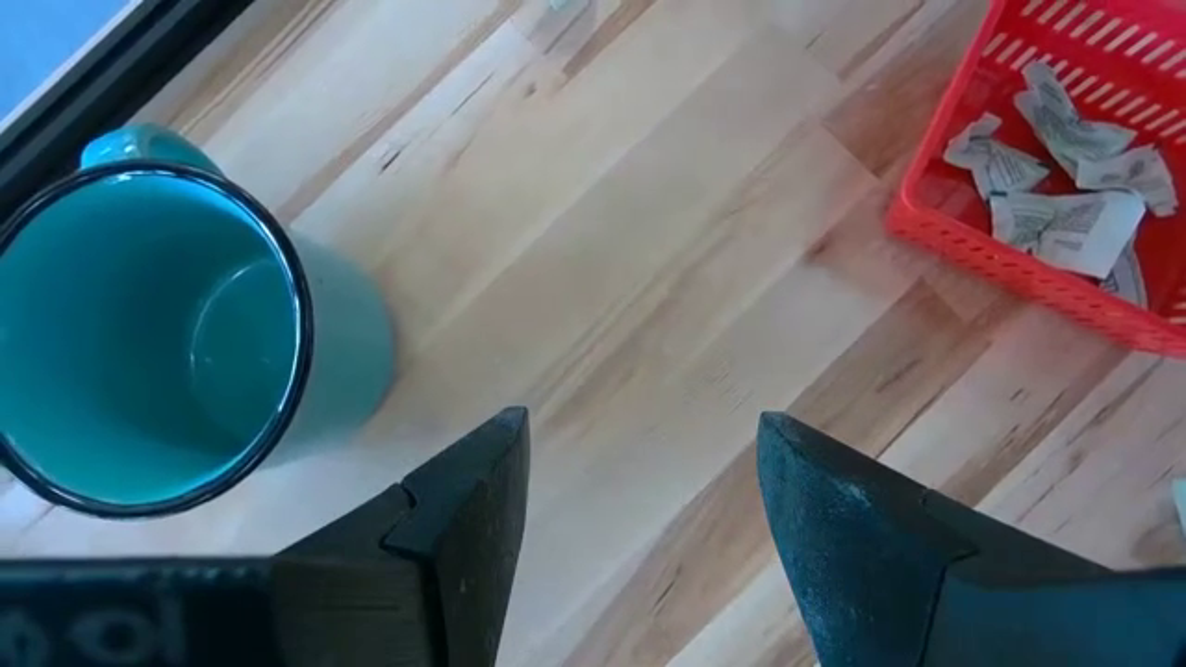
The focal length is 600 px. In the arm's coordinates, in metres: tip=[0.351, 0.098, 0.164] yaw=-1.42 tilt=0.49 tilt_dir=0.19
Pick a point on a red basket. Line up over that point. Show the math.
Red basket: pixel (1109, 43)
Spot straight below the gripper: (630, 434)
Error right in the image ≈ 0.194 m
Error up in the image ≈ 0.157 m
Image right, in the arm's axes = (cos(yaw), sin(yaw)) = (cos(-1.42), sin(-1.42)) = (0.150, -0.989)
Image up, in the arm's axes = (-sin(yaw), cos(yaw)) = (0.989, 0.150)
Move = error right × image right + error up × image up = 0.194 × (0.150, -0.989) + 0.157 × (0.989, 0.150) = (0.184, -0.168) m
Goal = tip + move = (0.351, 0.098) + (0.184, -0.168) = (0.535, -0.070) m
Distance to move = √(0.184² + (-0.168)²) = 0.249 m
Lined up already (within 0.02 m)? 0.249 ≥ 0.02, so no
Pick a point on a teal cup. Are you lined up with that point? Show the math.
Teal cup: pixel (199, 343)
Spot straight below the gripper: (630, 434)
Error right in the image ≈ -0.193 m
Error up in the image ≈ 0.040 m
Image right, in the arm's axes = (cos(yaw), sin(yaw)) = (cos(-1.42), sin(-1.42)) = (0.150, -0.989)
Image up, in the arm's axes = (-sin(yaw), cos(yaw)) = (0.989, 0.150)
Move = error right × image right + error up × image up = -0.193 × (0.150, -0.989) + 0.040 × (0.989, 0.150) = (0.011, 0.197) m
Goal = tip + move = (0.351, 0.098) + (0.011, 0.197) = (0.362, 0.295) m
Distance to move = √(0.011² + 0.197²) = 0.197 m
Lined up (within 0.02 m)? 0.197 ≥ 0.02, so no
